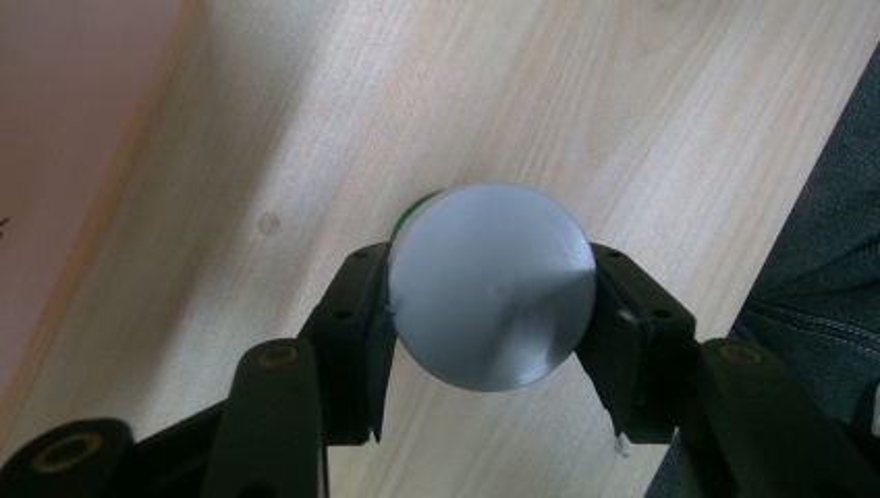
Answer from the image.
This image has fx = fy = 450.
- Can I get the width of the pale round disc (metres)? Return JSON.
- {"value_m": 0.040}
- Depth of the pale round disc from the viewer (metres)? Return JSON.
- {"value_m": 0.084}
